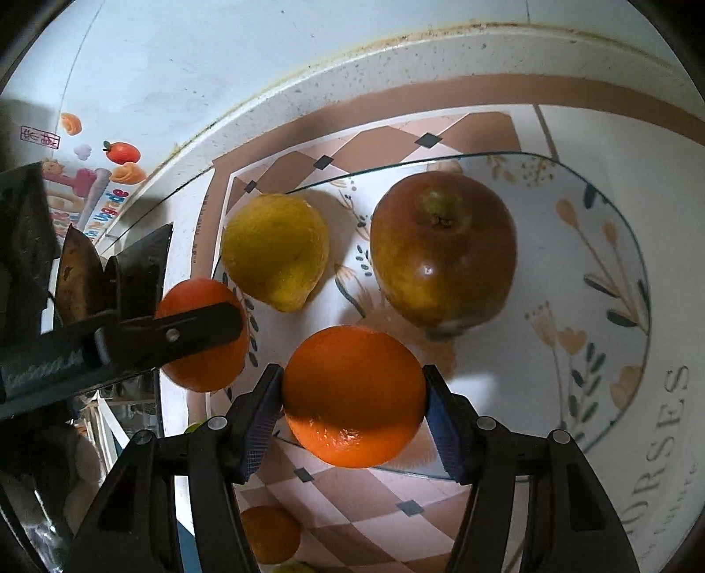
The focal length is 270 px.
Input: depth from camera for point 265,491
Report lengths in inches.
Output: About 7.3 in
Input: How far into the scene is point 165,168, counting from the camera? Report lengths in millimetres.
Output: About 268 mm
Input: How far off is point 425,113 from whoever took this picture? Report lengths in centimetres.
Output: About 15.4 cm
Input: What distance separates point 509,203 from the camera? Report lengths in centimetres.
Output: About 11.5 cm
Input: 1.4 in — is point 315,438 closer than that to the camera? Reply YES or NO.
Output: NO
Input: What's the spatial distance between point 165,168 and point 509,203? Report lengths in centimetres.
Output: About 38.1 cm
